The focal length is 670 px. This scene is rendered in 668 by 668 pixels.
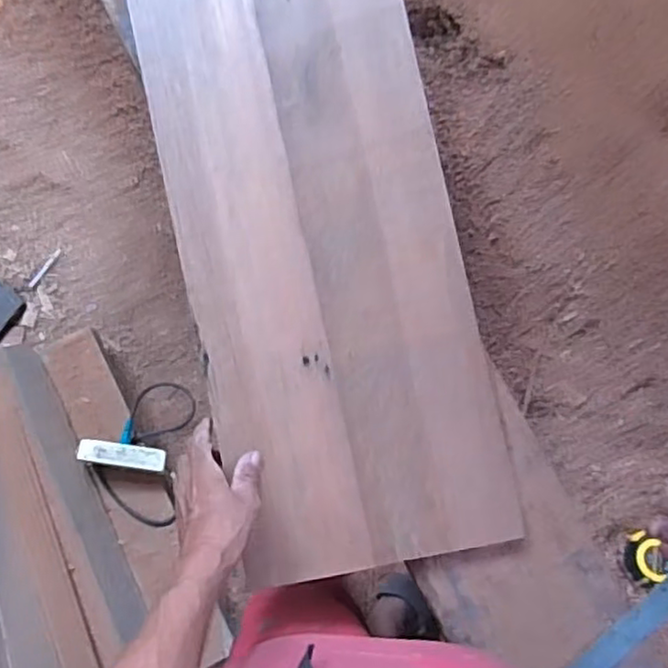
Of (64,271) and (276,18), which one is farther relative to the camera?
(64,271)

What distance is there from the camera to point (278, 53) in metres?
0.709

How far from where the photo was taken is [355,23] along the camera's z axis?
0.713m

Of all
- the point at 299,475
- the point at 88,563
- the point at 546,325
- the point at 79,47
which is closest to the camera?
the point at 299,475

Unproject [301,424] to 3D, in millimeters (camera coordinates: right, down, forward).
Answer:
(-36, 93, 674)

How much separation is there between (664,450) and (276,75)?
26.70 inches

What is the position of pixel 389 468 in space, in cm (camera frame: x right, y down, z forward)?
(5.2, 13.7, 67.3)

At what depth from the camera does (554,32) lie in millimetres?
851

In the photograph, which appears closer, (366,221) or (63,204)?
(366,221)

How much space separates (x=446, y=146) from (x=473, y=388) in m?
0.345

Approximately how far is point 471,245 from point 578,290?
0.480ft

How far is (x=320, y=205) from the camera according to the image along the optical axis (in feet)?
2.279

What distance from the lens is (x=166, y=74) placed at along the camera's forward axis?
0.701 metres

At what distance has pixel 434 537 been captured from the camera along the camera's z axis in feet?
2.187

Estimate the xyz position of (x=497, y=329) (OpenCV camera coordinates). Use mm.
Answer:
(205, -3, 900)

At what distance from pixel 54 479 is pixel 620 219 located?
0.971 metres

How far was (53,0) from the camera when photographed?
1.352 metres

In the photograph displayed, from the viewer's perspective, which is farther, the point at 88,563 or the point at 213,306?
the point at 88,563

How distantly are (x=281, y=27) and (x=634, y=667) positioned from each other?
28.96 inches

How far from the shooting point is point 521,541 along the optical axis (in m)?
0.684

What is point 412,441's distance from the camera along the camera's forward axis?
67.5cm

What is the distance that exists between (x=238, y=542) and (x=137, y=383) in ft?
2.703

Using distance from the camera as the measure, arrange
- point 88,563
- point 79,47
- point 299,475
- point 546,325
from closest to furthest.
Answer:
point 299,475
point 546,325
point 88,563
point 79,47
